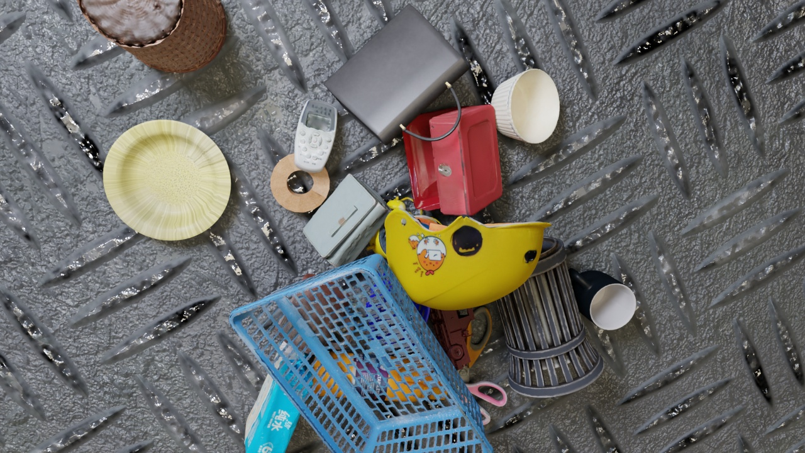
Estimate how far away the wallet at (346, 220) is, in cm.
92.1
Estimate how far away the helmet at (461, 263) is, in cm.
84.3
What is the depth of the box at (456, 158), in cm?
90.4
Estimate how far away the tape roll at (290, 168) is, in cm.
93.2
